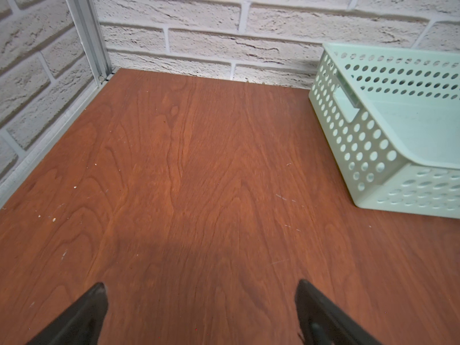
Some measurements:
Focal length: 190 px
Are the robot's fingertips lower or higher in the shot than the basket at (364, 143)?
lower
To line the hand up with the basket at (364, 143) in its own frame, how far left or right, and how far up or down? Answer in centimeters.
right 17.9 cm / up 2.1 cm
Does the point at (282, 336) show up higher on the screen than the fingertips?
no
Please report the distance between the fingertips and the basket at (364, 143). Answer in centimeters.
23.1 cm
